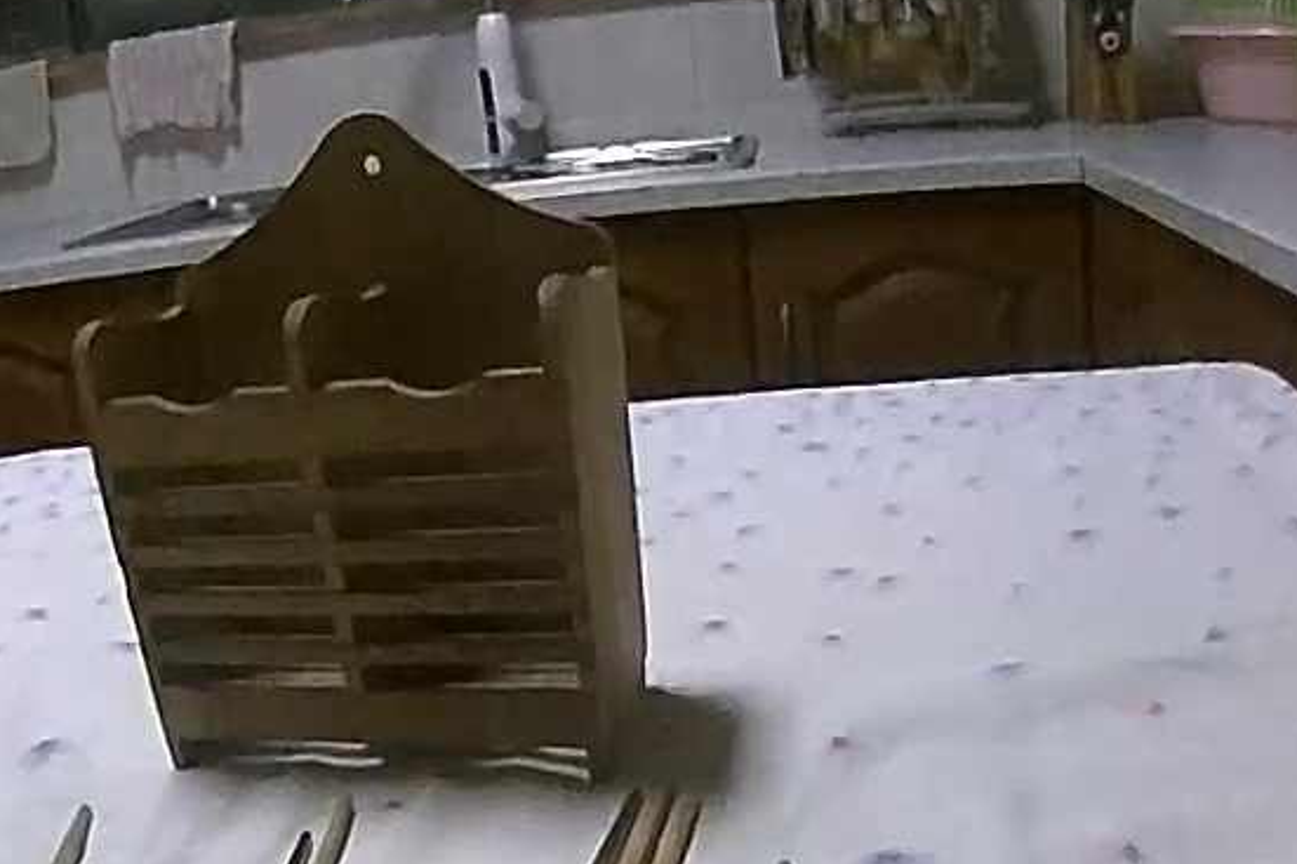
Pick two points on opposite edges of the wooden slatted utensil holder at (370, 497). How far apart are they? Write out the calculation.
True span ≈ 18.8 cm
Edges: (331, 132), (380, 754)
Span in the image = sqrt((380 - 331)^2 + (754 - 132)^2) = 624 px
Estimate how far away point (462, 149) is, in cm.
199.8
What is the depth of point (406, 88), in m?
1.994
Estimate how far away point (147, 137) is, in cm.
207.3
